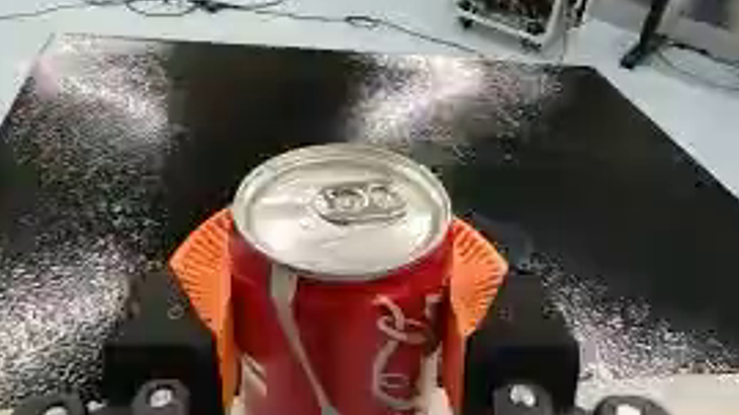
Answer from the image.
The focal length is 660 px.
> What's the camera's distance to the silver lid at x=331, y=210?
180 millimetres
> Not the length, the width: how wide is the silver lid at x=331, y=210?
58 millimetres
